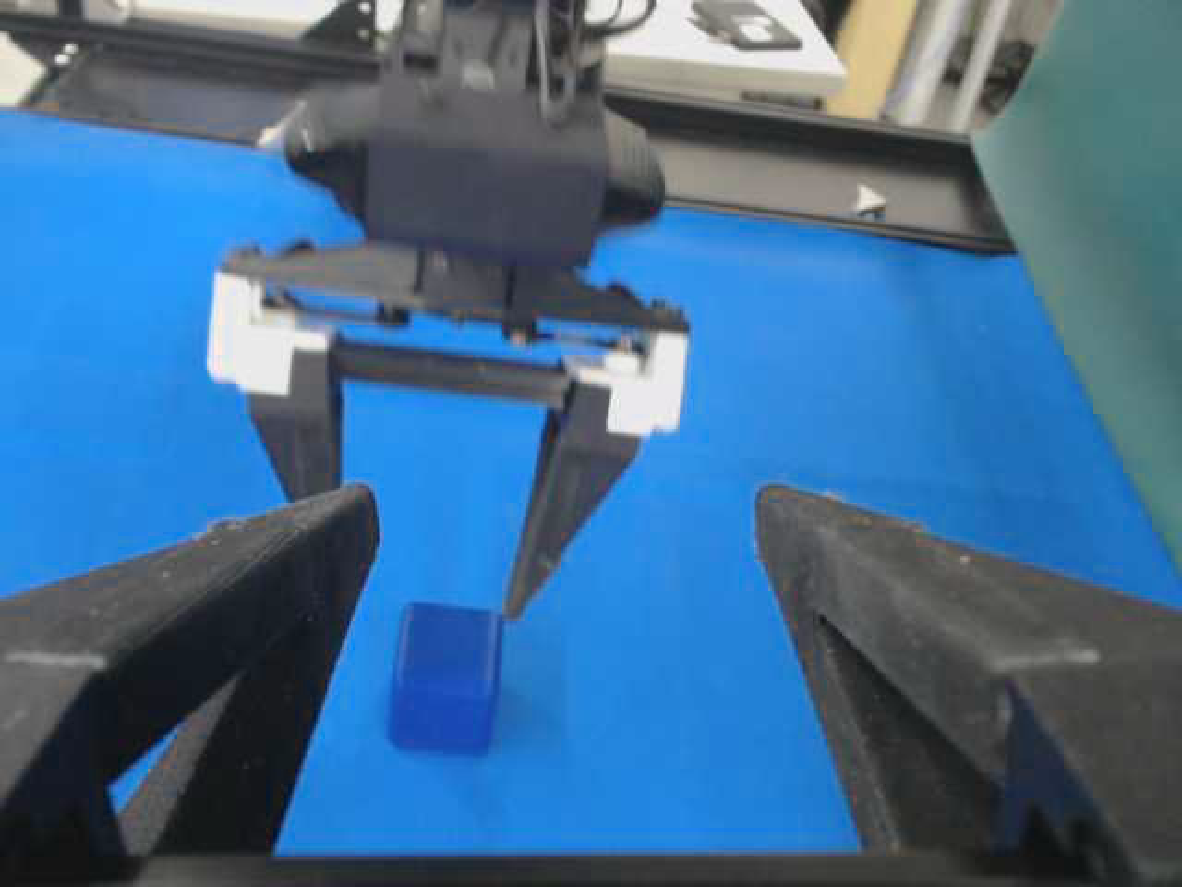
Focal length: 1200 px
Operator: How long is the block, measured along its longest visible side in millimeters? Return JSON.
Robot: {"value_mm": 54}
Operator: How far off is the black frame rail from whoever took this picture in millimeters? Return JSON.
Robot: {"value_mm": 876}
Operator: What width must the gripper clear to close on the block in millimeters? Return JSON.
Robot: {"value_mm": 37}
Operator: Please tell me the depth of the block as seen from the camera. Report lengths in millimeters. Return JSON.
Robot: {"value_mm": 425}
